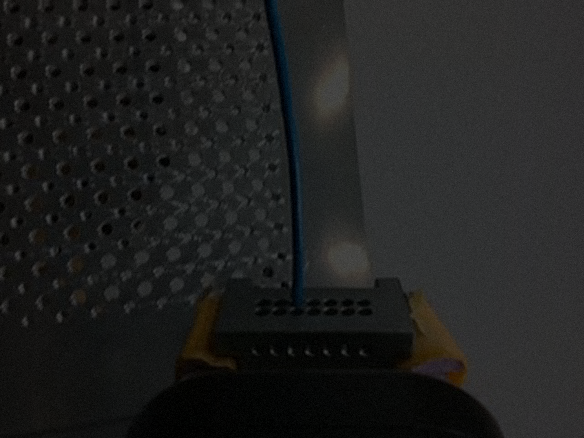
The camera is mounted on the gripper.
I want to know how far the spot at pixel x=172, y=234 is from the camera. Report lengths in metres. 0.357
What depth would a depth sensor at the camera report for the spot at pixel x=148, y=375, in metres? 0.350
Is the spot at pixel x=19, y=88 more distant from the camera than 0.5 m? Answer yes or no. No
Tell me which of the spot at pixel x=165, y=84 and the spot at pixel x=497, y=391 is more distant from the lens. spot at pixel x=497, y=391
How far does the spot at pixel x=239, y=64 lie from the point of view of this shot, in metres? 0.371
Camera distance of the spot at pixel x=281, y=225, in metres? 0.371
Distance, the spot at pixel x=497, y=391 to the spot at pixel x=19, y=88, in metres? 0.396
